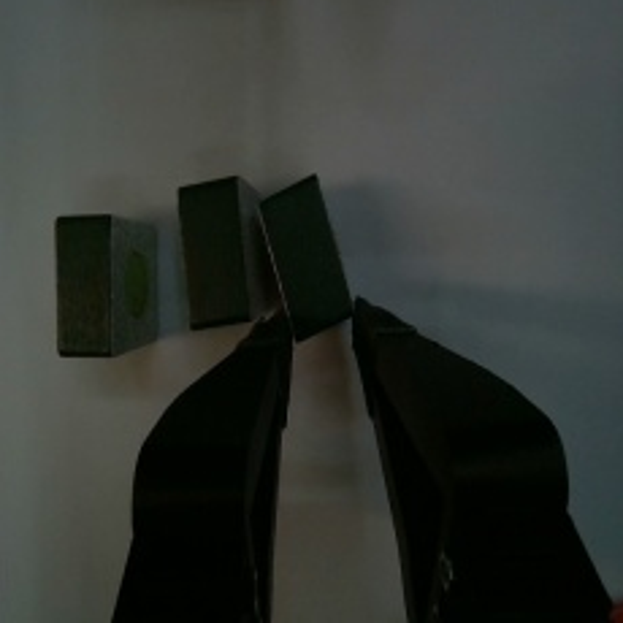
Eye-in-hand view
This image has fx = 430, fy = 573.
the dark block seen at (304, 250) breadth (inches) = 0.8
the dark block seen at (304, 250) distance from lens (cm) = 13.5
